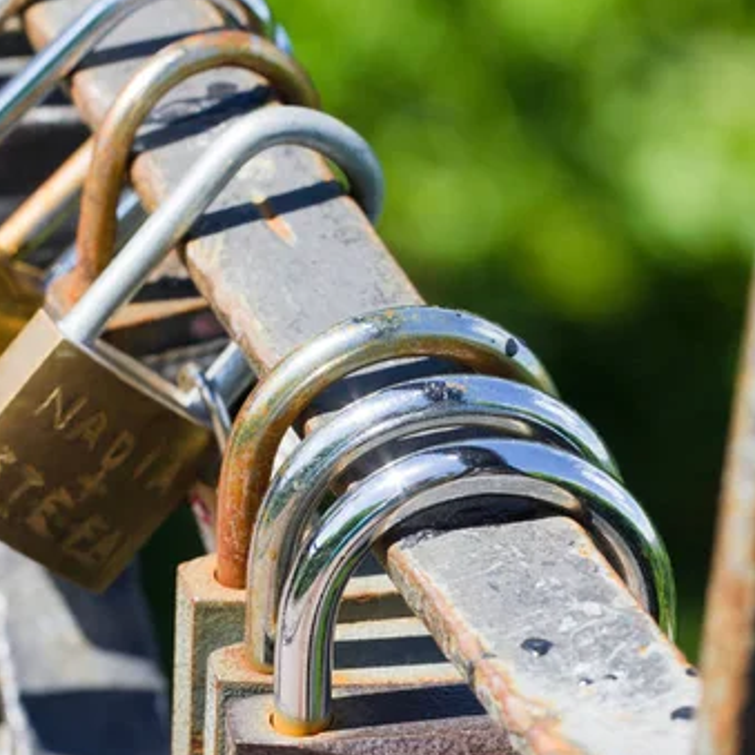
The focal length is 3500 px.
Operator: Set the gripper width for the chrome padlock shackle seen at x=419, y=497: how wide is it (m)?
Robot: Maybe 0.049 m.
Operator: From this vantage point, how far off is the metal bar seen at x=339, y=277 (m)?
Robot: The metal bar seen at x=339, y=277 sits about 0.530 m away.
